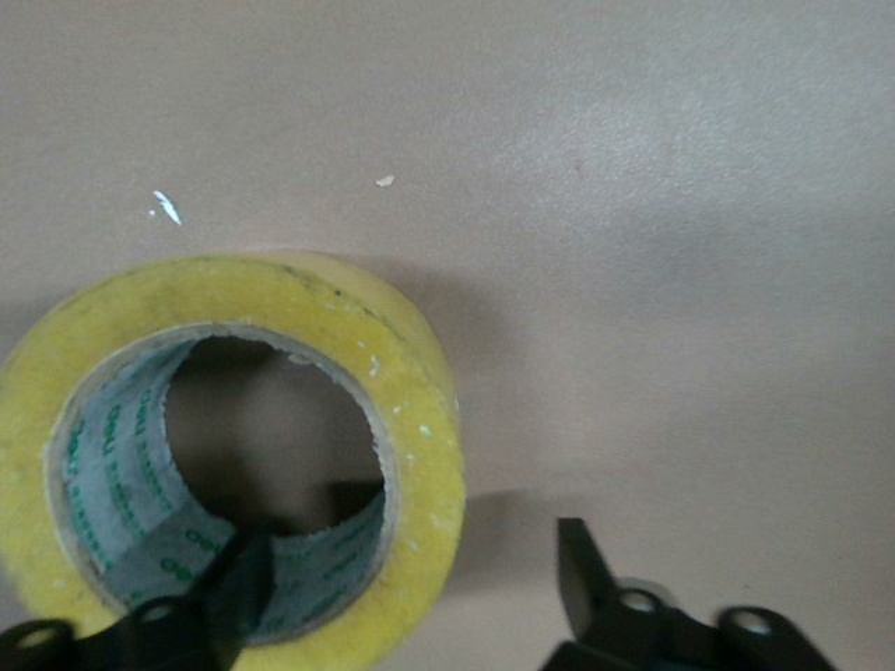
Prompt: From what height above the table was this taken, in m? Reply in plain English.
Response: The lens's height over the table is 0.15 m.

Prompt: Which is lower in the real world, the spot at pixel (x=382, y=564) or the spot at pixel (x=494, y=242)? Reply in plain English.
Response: The one that's lower is the spot at pixel (x=494, y=242).

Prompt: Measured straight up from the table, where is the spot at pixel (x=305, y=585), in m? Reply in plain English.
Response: The spot at pixel (x=305, y=585) is 0.02 m above the table.

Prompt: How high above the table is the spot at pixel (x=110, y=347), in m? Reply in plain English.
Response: The spot at pixel (x=110, y=347) is 0.04 m above the table.

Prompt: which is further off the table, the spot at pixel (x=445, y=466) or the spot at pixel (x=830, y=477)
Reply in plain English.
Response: The one that's higher is the spot at pixel (x=445, y=466).

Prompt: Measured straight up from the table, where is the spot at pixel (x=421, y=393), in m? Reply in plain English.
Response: Relative to the table, the height of the spot at pixel (x=421, y=393) is 0.04 m.

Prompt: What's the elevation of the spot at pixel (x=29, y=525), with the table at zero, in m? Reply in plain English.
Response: Relative to the table, the height of the spot at pixel (x=29, y=525) is 0.04 m.

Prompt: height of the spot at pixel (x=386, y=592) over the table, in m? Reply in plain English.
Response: Measured up from the table, the spot at pixel (x=386, y=592) is at 0.04 m.

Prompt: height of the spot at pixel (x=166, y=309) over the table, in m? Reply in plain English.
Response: Measured up from the table, the spot at pixel (x=166, y=309) is at 0.04 m.

